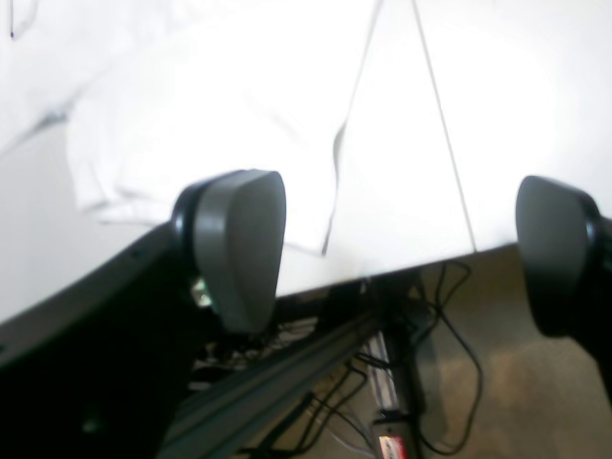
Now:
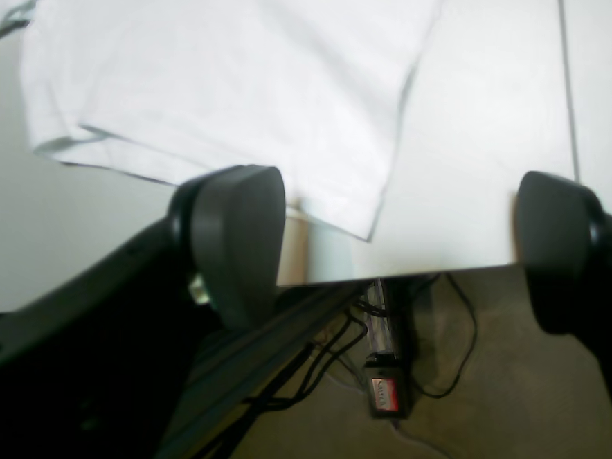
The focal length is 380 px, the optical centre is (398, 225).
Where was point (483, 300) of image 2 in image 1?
[484, 345]
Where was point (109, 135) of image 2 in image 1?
[134, 196]
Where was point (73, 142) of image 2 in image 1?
[109, 204]
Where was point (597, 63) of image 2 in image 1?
[467, 113]
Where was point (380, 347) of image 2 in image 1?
[386, 402]
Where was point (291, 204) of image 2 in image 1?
hidden
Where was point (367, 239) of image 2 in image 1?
[322, 253]
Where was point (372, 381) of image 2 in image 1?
[380, 440]
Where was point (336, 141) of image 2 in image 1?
[297, 182]
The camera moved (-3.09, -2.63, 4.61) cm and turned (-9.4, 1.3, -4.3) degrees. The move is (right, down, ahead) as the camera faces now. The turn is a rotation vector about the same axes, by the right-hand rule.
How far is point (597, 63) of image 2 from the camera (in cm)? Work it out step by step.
In image 1: (467, 113)
Lens distortion: small
With the camera's turn undone = (467, 113) rotated by (9.4, -1.3, 4.3) degrees = (473, 48)
Parallax in x = 473 - 597 = -124 px
Pixels from centre = 473 - 398 = 75 px
Depth = (focal length × move right - pixels from centre × move ahead) / parallax = (380 × (-3.09) - 75 × 4.61) / (-124) = (-1174.2 - 345.75) / (-124) = -1519.95 / (-124) = 12.3 cm
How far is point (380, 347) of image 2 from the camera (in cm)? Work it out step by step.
In image 1: (386, 402)
Lens distortion: small
With the camera's turn undone = (386, 402) rotated by (9.4, -1.3, 4.3) degrees = (368, 330)
Parallax in y = 330 - 347 = -17 px
Pixels from centre = 330 - 225 = 105 px
Depth = (focal length × move down - pixels from centre × move ahead) / parallax = (380 × (-2.63) - 105 × 4.61) / (-17) = (-999.4 - 484.05) / (-17) = -1483.45 / (-17) = 87.3 cm
